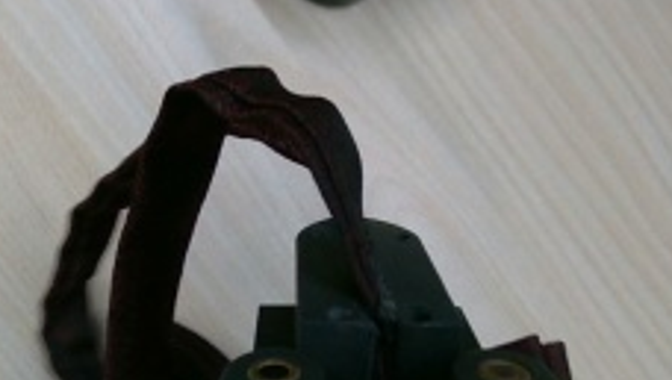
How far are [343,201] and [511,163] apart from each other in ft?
0.52

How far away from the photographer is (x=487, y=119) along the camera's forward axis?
0.765ft

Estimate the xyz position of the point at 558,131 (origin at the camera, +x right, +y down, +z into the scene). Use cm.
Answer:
(8.2, -2.1, 24.4)

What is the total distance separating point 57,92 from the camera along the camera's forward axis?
0.18m

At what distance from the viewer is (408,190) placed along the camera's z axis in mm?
216

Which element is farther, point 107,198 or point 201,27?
point 201,27

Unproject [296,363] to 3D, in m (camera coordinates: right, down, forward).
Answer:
(-0.005, 0.021, 0.075)

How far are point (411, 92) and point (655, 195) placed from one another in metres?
0.11

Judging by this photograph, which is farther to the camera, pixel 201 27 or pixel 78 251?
pixel 201 27

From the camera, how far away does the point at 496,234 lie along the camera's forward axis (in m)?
0.23

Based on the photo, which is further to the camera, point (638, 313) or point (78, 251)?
point (638, 313)

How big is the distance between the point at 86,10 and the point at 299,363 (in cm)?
15.1

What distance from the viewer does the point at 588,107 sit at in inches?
9.90

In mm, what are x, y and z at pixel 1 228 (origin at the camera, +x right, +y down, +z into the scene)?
(-91, 10, 168)

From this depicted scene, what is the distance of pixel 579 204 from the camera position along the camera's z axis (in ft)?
0.79

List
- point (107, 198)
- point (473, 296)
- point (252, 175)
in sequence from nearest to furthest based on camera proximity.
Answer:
point (107, 198) → point (252, 175) → point (473, 296)

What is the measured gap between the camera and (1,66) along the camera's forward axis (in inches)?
6.92

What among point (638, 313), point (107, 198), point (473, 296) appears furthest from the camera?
point (638, 313)

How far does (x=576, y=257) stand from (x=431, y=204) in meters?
0.06

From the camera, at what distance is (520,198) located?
0.760ft

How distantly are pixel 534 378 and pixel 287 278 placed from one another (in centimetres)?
12.7

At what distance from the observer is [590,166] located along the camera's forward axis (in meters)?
0.25

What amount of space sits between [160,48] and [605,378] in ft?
0.62
